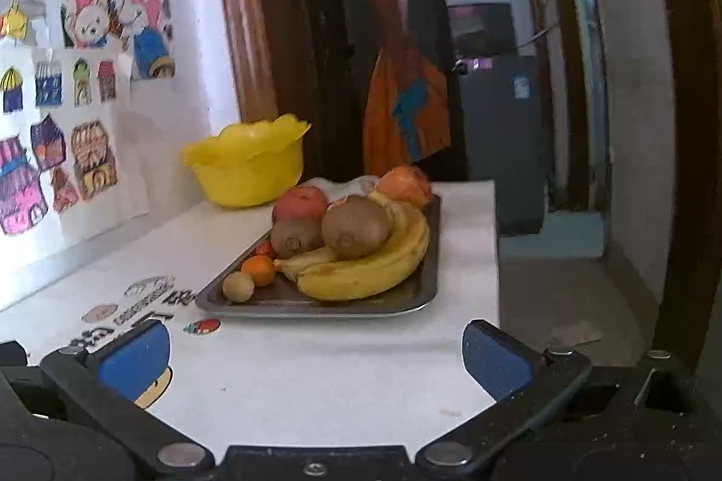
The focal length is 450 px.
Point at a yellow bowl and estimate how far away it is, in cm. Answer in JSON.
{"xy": [250, 161], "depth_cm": 65.8}
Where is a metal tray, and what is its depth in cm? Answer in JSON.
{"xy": [408, 301], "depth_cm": 34.9}
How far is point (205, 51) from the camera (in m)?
0.828
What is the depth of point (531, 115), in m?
1.927
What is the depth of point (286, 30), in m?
0.870
